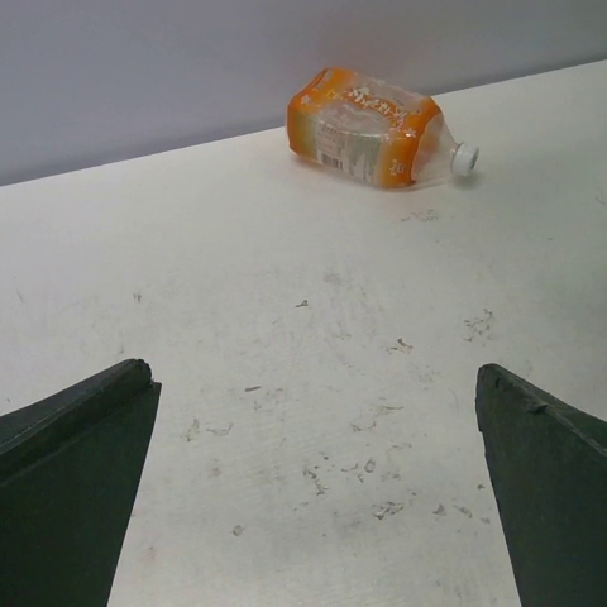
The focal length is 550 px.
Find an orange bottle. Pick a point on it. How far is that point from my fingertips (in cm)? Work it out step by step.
Where the fingertips would meet: at (312, 372), depth ≈ 14.9 cm
Orange bottle: at (366, 127), depth ≈ 53.9 cm
Ahead = object depth - fingertip depth = 53.9 - 14.9 = 39.0 cm
Right of the fingertips ≈ 4.0 cm
Down from the fingertips ≈ -19.7 cm
Total distance = √(ahead² + right² + down²) = √(39.0² + 4.0² + (-19.7)²) = 43.9 cm
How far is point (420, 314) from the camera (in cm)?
46.7
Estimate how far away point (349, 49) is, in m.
0.619
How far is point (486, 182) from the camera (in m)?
0.567
